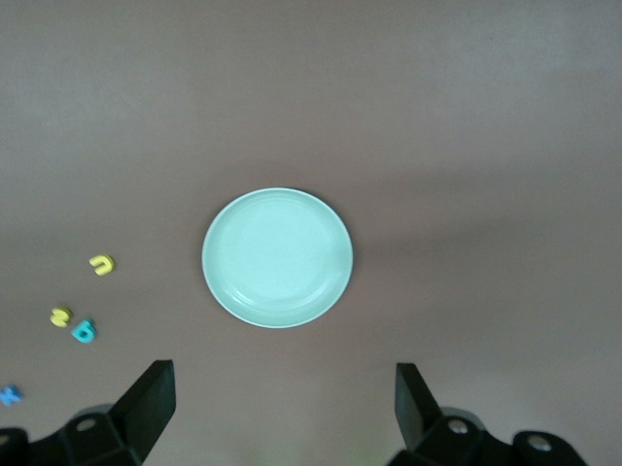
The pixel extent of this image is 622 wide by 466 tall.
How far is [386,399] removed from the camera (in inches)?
23.89

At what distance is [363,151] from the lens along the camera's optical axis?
49.0 centimetres

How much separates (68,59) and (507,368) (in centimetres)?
75.4

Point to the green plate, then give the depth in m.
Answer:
[279,256], 0.519 m

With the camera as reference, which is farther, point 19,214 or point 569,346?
point 569,346

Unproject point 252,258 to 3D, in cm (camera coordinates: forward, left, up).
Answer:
(51.7, 8.4, -3.3)

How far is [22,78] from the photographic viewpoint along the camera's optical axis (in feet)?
1.429

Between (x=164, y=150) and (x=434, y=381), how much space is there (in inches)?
20.85

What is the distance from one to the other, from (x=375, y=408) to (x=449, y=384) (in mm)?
126

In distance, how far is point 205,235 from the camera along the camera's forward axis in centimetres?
50.6

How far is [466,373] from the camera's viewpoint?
60.3 centimetres

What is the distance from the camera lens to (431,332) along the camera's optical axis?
576 mm

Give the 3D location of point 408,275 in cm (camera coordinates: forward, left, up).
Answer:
(54.6, -13.8, -5.9)

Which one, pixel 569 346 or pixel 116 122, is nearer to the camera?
pixel 116 122

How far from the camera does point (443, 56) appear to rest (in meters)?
0.464

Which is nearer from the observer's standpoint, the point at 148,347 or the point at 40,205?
the point at 40,205

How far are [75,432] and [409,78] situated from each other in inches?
18.94

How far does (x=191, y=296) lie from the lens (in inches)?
20.88
